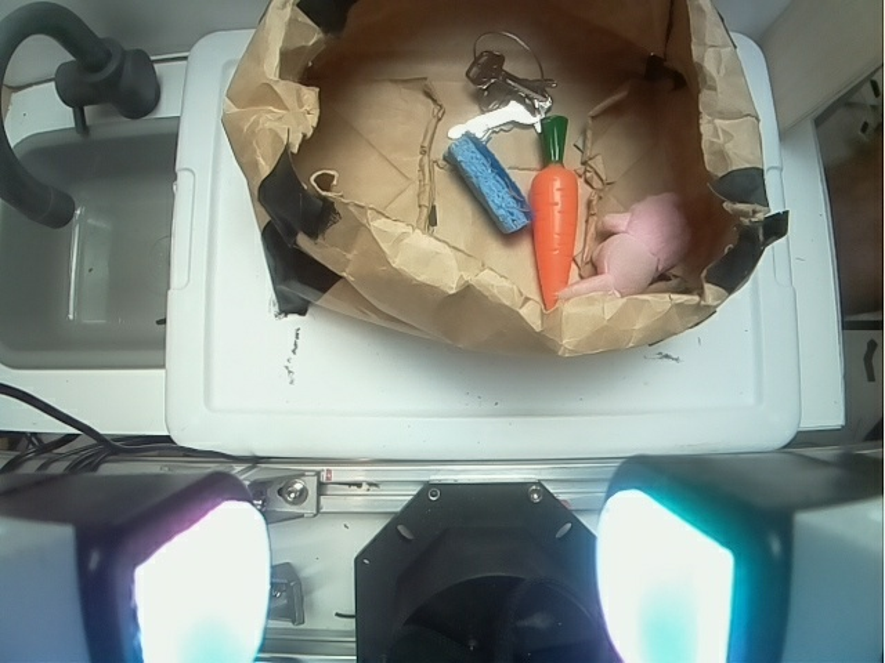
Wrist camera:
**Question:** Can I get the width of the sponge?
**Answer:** Approximately 2.4 centimeters.

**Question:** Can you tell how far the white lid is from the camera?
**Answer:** Depth: 29.6 centimeters.

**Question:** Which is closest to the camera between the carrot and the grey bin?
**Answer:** The carrot, by the look of it.

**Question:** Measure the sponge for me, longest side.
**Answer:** Roughly 7.3 centimeters at its longest.

